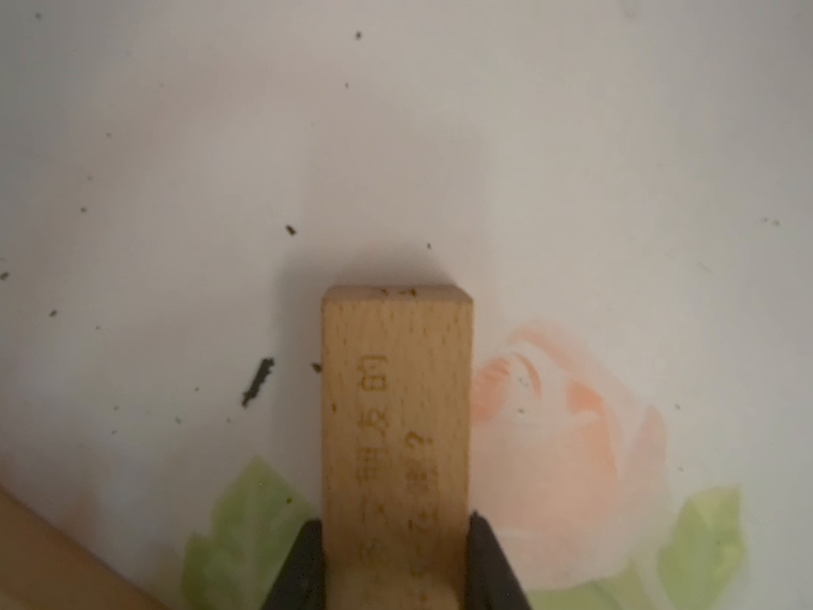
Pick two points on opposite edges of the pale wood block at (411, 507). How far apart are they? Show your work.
Actual span ≈ 2.4 cm
Opposite edges: (322, 507), (467, 507)
Span in the image = 467 - 322 = 145 px
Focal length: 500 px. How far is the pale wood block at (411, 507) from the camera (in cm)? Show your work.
Distance = focal length · actual span / span in the image = 500 · 2.4 / 145 = 8.3 cm
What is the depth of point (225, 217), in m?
0.09
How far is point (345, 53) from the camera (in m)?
0.09
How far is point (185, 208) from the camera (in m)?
0.09
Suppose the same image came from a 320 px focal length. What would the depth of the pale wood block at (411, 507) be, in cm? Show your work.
Distance = focal length · actual span / span in the image = 320 · 2.4 / 145 = 5.3 cm
